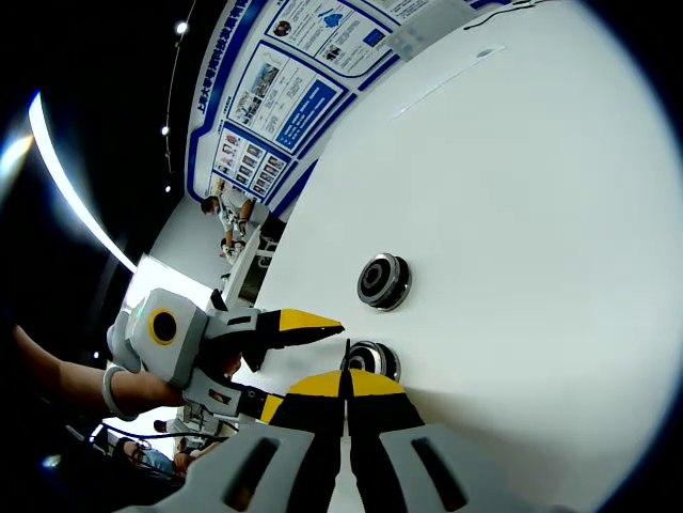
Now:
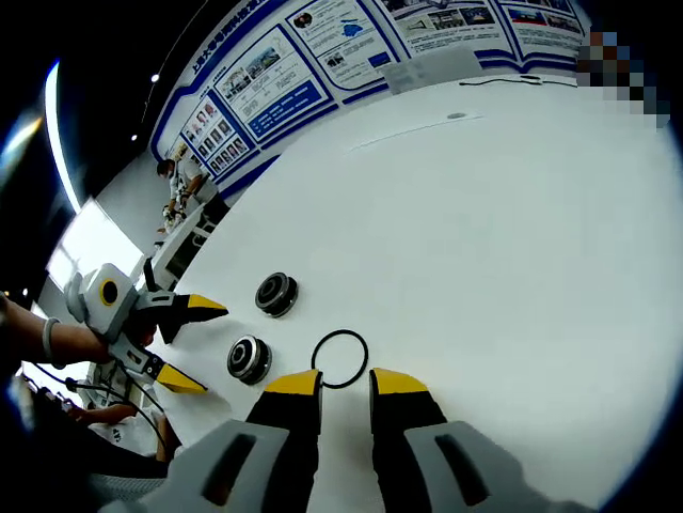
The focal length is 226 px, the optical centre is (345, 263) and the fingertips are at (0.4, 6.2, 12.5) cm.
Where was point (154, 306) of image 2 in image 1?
[231, 332]
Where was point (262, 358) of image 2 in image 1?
[389, 368]
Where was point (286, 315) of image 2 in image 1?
[404, 304]
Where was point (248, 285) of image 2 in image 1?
[343, 285]
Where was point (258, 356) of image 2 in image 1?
[385, 366]
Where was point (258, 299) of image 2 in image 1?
[363, 293]
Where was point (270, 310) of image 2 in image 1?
[382, 303]
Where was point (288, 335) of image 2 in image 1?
[413, 327]
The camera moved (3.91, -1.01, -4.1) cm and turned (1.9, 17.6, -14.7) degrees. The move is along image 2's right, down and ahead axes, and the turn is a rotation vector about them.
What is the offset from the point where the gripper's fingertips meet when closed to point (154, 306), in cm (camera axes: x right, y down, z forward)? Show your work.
Match in image 1: (231, 332)
Lens distortion: too large to triangulate
Estimated depth ≈ 18.2 cm
Right of the camera ≈ -21.4 cm
Down from the camera ≈ 4.7 cm
Offset = (right, down, depth) - fingertips = (-21.4, 4.7, 18.2) - (0.4, 6.2, 12.5) = (-21.8, -1.5, 5.7) cm
Between the fingers? no
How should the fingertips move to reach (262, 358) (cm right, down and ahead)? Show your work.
Match in image 1: (389, 368)
Lens distortion: too large to triangulate
Estimated depth ≈ 16.5 cm
Right of the camera ≈ -6.8 cm
Down from the camera ≈ 7.8 cm
Offset = (right, down, depth) - fingertips = (-6.8, 7.8, 16.5) - (0.4, 6.2, 12.5) = (-7.2, 1.6, 4.0) cm
Between the fingers? no
